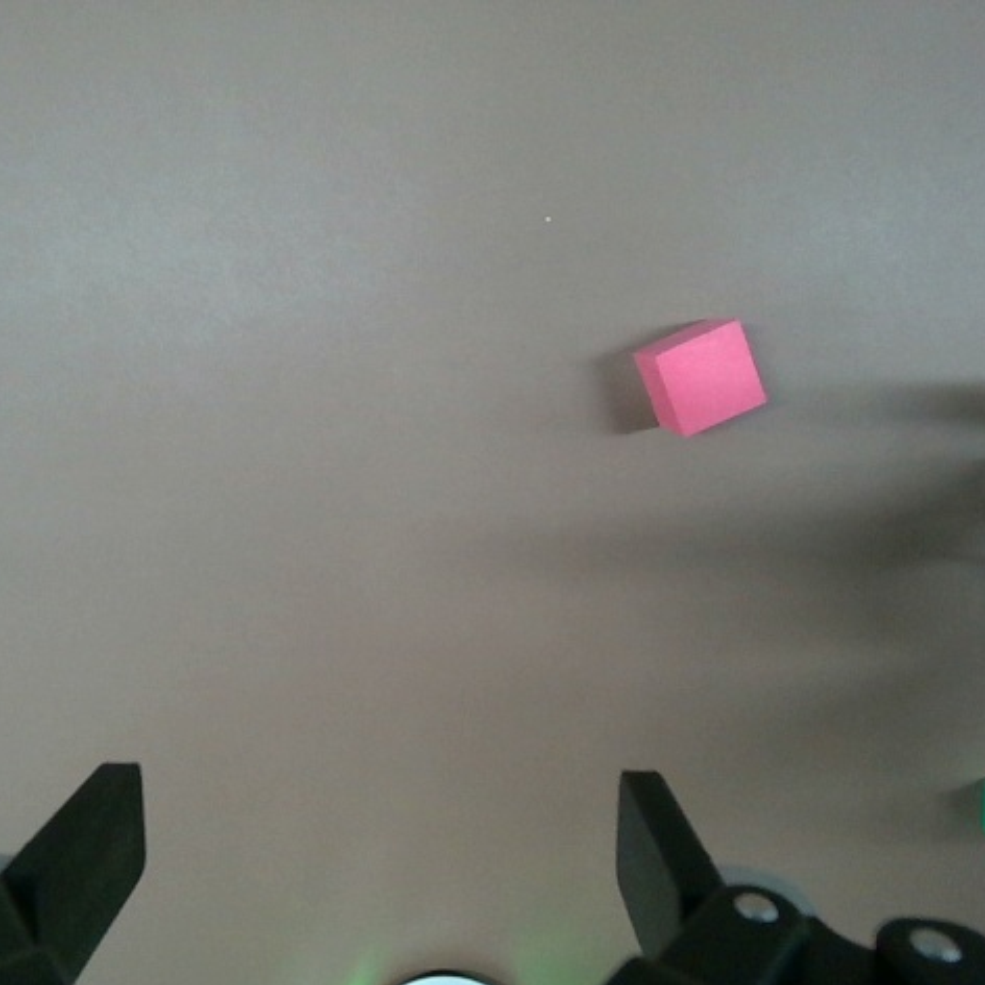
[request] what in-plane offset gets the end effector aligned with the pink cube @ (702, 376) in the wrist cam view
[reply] right by 7.4 in, up by 4.6 in
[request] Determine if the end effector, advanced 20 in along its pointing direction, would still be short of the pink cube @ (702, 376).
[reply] no
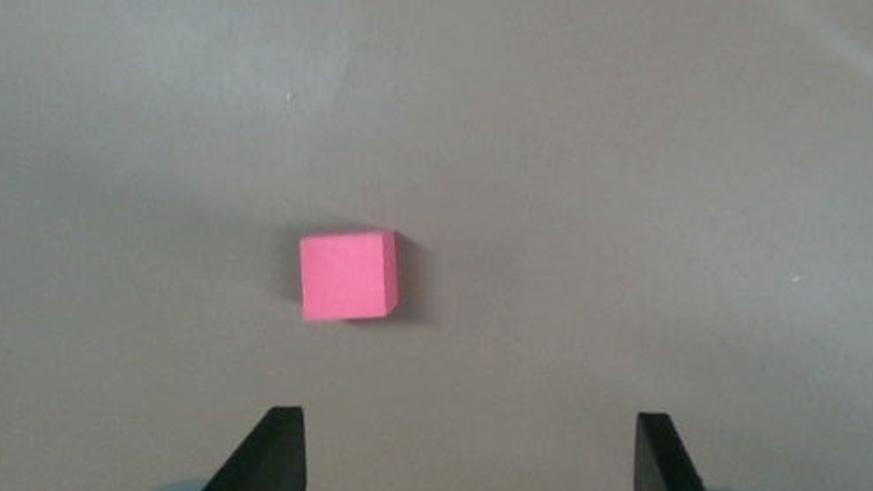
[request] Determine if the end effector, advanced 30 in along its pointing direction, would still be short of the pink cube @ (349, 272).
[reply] no
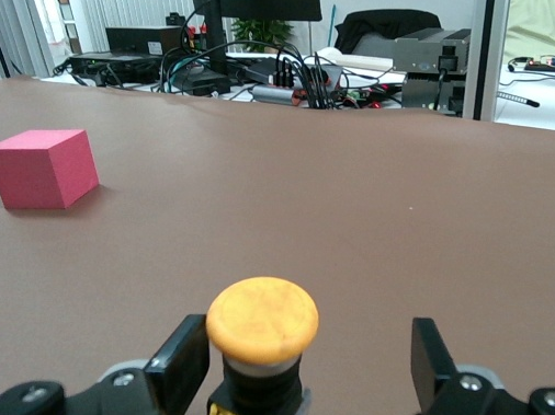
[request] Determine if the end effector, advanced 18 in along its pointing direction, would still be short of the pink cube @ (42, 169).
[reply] no
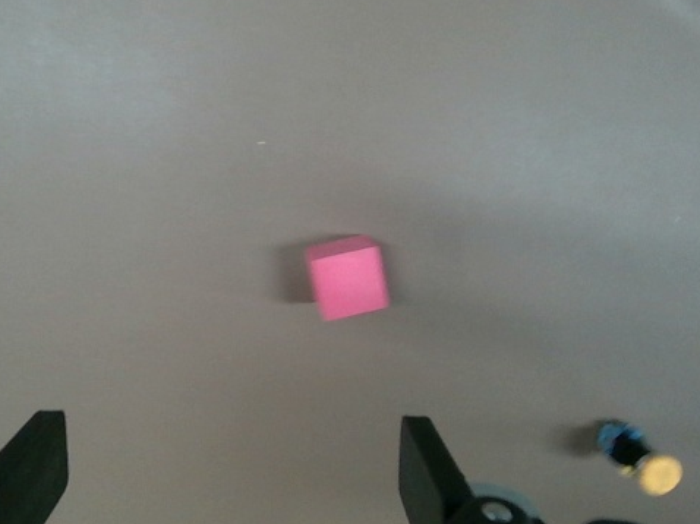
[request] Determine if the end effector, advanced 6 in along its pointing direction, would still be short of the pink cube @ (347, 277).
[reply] yes
